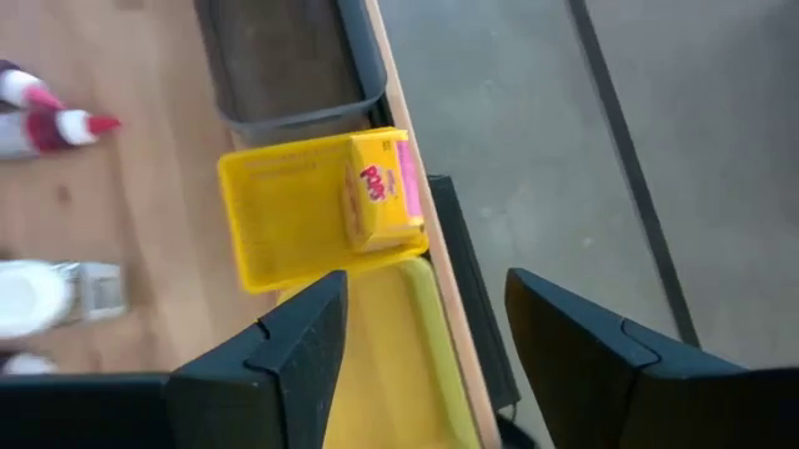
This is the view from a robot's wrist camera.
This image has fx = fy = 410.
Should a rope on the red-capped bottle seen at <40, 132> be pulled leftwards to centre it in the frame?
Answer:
no
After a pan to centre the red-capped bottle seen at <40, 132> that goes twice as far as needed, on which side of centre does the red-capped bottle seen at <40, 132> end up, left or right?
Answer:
right
